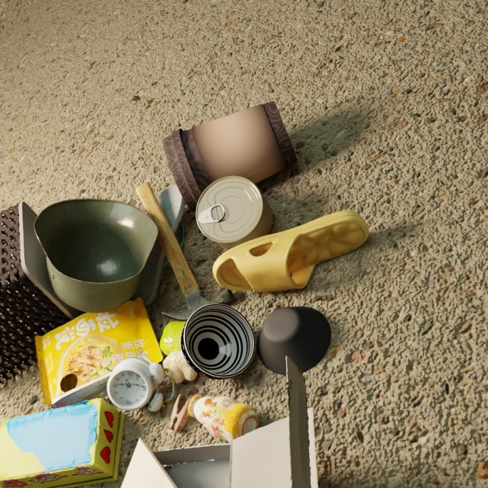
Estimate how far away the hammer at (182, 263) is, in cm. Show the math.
Opposite edges: (137, 186), (225, 304)
Actual size across the view ≈ 28.3 cm
Size in pixels = √((225 − 137)² + (304 − 186)²) = 147 px
Focal length ≈ 620 px
Depth = focal length × actual size ÷ size in pixels = 620 × 28.3 ÷ 147 = 119.4 cm
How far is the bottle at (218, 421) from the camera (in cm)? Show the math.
Opposite edges: (187, 404), (257, 428)
Actual size across the view ≈ 11.1 cm
Size in pixels = √((257 − 187)² + (428 − 404)²) = 74 px
Depth = focal length × actual size ÷ size in pixels = 620 × 11.1 ÷ 74 = 93.0 cm
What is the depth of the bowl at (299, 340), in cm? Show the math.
Opposite edges: (258, 340), (330, 340)
Actual size across the view ≈ 11.4 cm
Size in pixels = 330 − 258 = 72 px
Depth = focal length × actual size ÷ size in pixels = 620 × 11.4 ÷ 72 = 98.2 cm
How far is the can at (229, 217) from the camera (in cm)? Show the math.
Opposite edges: (198, 227), (266, 201)
Actual size across the view ≈ 13.6 cm
Size in pixels = √((266 − 198)² + (227 − 201)²) = 73 px
Depth = focal length × actual size ÷ size in pixels = 620 × 13.6 ÷ 73 = 115.5 cm
